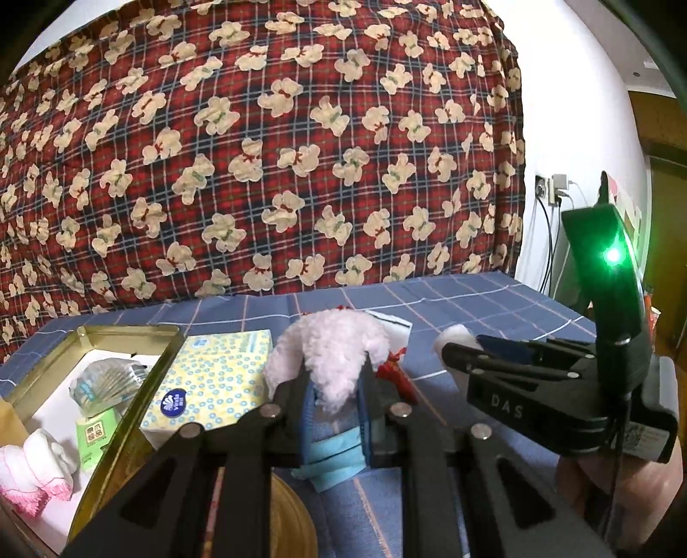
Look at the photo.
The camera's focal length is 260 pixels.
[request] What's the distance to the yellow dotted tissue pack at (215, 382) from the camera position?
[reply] Around 171 millimeters.
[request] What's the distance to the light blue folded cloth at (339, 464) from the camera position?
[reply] Around 147 millimeters.
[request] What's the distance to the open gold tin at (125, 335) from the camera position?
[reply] Around 254 millimeters.
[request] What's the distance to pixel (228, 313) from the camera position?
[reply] Around 399 millimeters.
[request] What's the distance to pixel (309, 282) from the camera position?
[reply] Around 507 millimeters.
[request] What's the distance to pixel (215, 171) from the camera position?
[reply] Around 364 millimeters.
